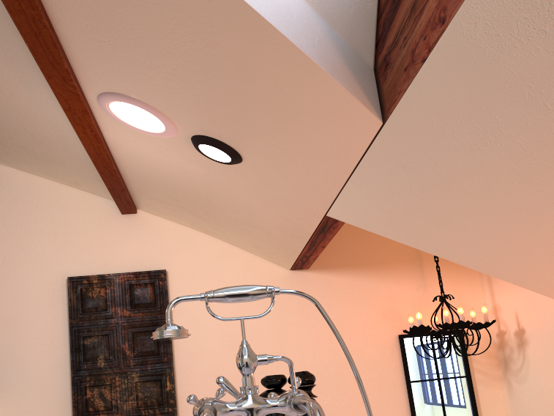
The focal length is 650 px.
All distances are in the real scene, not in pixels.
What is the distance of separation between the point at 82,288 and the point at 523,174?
3.28 metres

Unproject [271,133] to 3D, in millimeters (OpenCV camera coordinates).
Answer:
(-19, -272, 2409)

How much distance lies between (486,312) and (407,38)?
8.64 ft

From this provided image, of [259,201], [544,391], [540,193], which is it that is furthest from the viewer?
[544,391]

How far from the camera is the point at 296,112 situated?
217 centimetres

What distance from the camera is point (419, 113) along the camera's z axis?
70.2 inches

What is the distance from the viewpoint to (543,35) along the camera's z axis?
1.26 meters

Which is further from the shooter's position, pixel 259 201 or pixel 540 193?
pixel 259 201

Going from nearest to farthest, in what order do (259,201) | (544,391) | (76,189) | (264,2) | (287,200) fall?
(264,2) → (287,200) → (259,201) → (544,391) → (76,189)

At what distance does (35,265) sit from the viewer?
4304 millimetres

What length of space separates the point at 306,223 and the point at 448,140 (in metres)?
1.55

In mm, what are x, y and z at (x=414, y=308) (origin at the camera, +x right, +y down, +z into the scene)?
(949, 695, 4449)

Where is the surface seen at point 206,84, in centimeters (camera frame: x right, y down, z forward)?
(-24, -42, 226)

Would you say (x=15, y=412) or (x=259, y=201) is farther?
(x=15, y=412)

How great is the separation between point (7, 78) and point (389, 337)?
285 cm

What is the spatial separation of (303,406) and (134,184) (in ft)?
10.1

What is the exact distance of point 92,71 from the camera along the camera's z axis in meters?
2.50

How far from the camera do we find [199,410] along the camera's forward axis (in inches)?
41.2

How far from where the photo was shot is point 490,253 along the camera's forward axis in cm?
203

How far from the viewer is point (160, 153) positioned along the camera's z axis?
315 centimetres

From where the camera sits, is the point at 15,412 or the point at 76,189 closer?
the point at 15,412

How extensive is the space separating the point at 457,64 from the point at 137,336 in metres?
3.17

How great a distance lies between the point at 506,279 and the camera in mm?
2071
